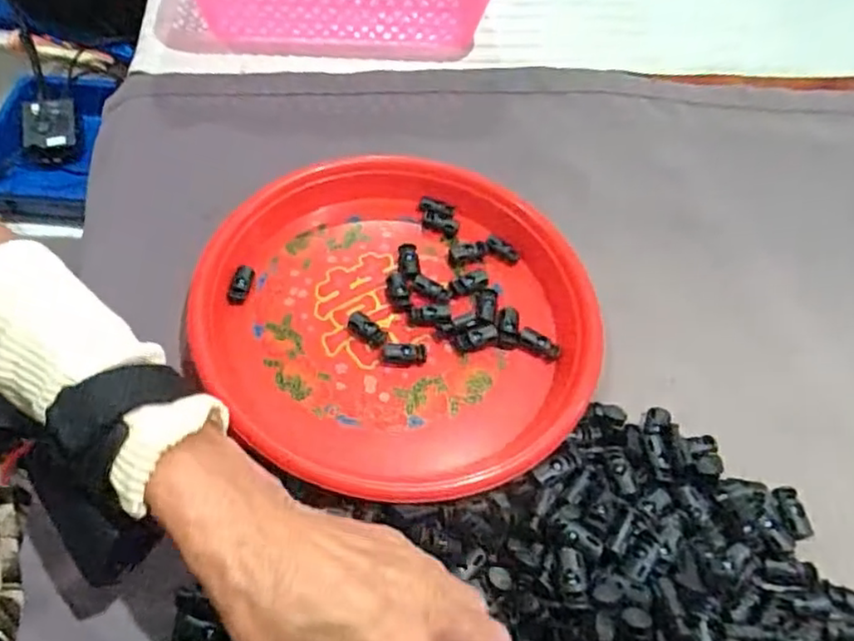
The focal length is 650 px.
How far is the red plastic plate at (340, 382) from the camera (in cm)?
42.9
